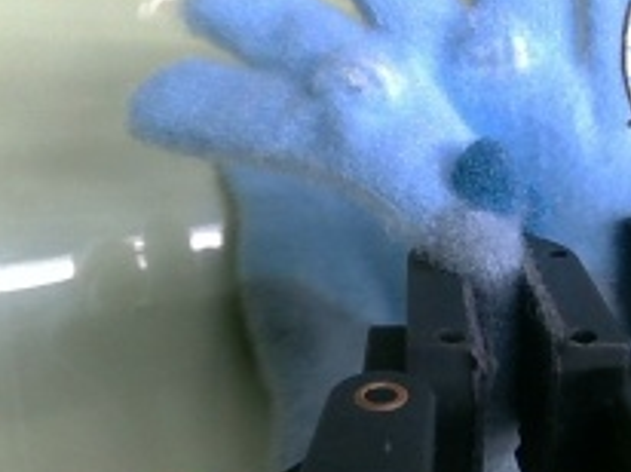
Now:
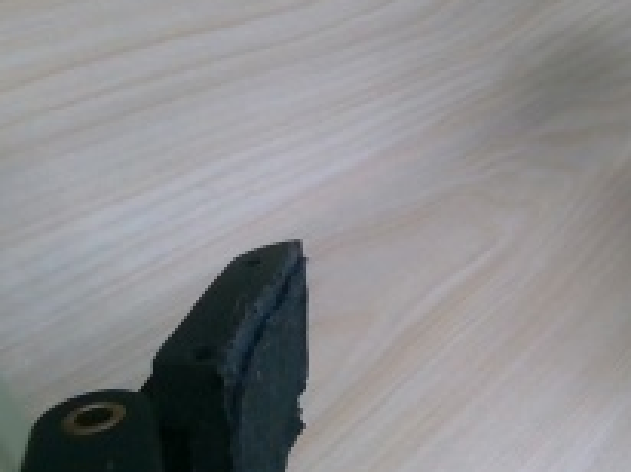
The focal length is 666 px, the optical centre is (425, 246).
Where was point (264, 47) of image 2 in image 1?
hidden
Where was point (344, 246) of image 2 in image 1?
out of view
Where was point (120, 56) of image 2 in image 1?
hidden
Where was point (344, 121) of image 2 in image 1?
out of view
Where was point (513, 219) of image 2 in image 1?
out of view
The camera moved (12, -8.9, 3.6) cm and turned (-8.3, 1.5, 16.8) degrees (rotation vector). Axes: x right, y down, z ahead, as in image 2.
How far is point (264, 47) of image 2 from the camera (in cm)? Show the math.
In image 1: hidden, so can't triangulate
Depth ≈ 27.7 cm
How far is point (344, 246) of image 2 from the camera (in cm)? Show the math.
In image 1: out of view, so can't triangulate
Depth ≈ 25.5 cm
